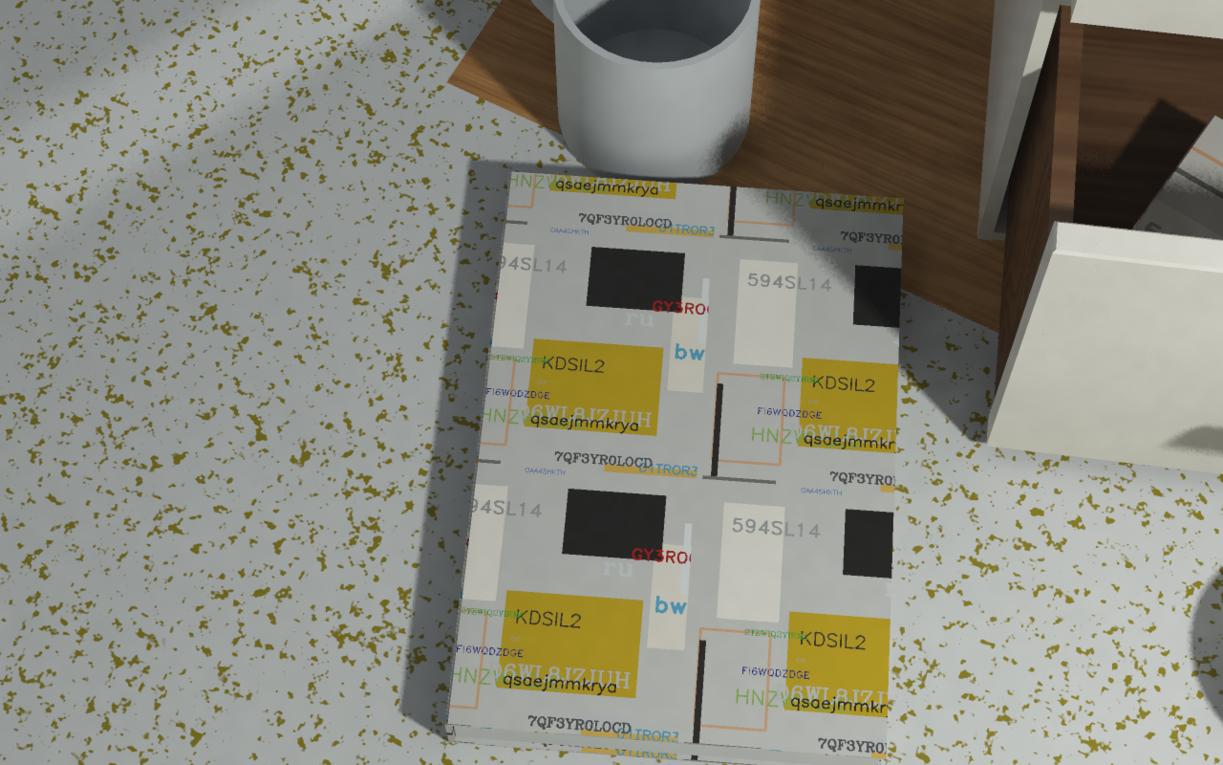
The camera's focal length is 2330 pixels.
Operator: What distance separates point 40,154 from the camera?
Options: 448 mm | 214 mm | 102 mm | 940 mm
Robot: 940 mm
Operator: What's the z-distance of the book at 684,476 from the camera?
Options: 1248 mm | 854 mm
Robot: 854 mm
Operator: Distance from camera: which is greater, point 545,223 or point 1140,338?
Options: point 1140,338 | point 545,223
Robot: point 545,223
